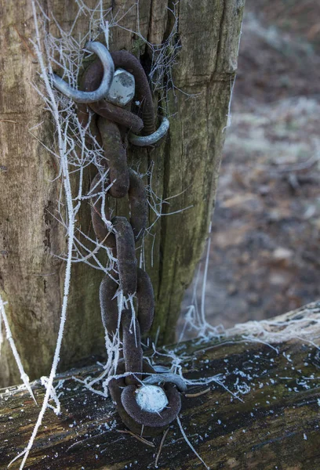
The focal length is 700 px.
<question>Report the longest visible dimension of the frosted twig @ column 190, row 442. A rough figure will do. Tell me briefly.</question>
<answer>close to 40 mm</answer>
<question>Before I do anything, I need to know how wide the frosted twig @ column 190, row 442 is. A rough figure will do. Tell me briefly.</question>
<answer>Something like 2 mm.</answer>
<question>What is the maximum extent of the bolt head @ column 121, row 88? A rough figure will do. Tell me briefly.</question>
<answer>Best guess, 22 mm.</answer>
<question>Find the distance between the rusty chain @ column 125, row 237 and the camera. A rough figure will do. Tell me briefly.</question>
<answer>444 mm.</answer>
<question>Guess how far the frosted twig @ column 190, row 442 is from the lens. A rough figure will do. Tell me briefly.</question>
<answer>The camera is 457 mm from the frosted twig @ column 190, row 442.</answer>
<question>Please tell me the depth of the bolt head @ column 121, row 88 as seen from the camera. A rough figure will do. Tell me briefly.</question>
<answer>Somewhere near 429 mm.</answer>
